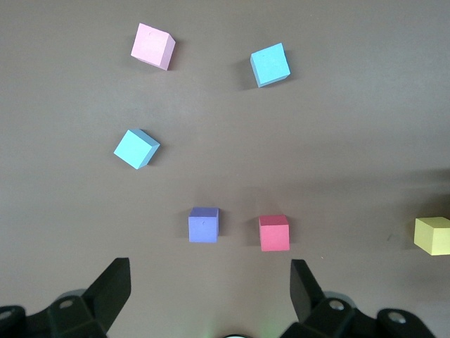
### Splitting the image with a vertical line between the purple cube seen at 204,218 and the light blue block seen at 136,148, is the light blue block seen at 136,148 in the right or left part? Answer in JSON.
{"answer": "left"}

### Starting from the middle of the photo, should the arm slide right or left to touch the pink block seen at 153,45? Answer in JSON.
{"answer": "left"}

### After a quarter turn clockwise of the image, which of the purple cube seen at 204,218 or the pink block seen at 153,45 lies closer to the left edge? Answer in JSON.
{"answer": "the purple cube"}

### Which side edge, right or left, could the pink block seen at 153,45 reach with the shorter sideways trip? Answer in JSON.
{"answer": "left"}

### Which direction, right or left, would a camera pan that heads toward the light blue block seen at 136,148? Answer in JSON.
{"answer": "left"}

